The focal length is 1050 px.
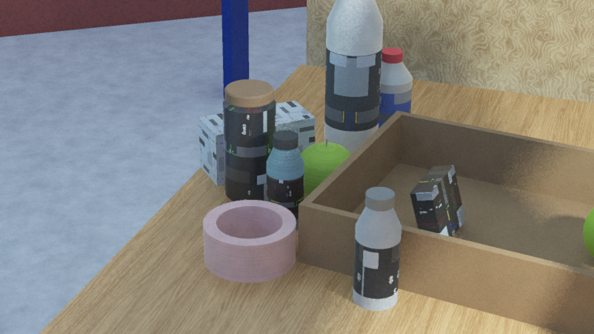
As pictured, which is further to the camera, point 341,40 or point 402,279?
point 341,40

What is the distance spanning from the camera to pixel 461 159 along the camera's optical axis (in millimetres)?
1389

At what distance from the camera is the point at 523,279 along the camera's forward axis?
108.1 centimetres

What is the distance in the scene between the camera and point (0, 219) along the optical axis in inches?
110.15

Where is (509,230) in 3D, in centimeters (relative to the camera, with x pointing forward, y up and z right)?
(127.1, -7.7, 25.8)

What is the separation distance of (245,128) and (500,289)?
0.370m

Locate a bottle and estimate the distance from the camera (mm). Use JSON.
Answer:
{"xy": [377, 252], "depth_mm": 1086}

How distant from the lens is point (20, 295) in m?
2.473

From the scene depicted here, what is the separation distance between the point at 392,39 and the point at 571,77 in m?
0.300

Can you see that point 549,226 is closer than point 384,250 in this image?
No

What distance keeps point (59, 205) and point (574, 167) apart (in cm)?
184.7

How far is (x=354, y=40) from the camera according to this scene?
1.378m

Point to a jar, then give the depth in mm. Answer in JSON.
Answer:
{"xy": [248, 138], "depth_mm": 1278}

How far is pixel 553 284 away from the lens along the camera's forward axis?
106.8cm

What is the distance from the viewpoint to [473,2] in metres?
1.699

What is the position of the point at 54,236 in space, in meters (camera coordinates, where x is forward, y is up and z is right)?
(2.719, -0.182, -0.629)

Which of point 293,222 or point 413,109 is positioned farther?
point 413,109

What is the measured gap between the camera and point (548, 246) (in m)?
1.236

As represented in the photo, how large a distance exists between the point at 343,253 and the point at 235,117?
224 millimetres
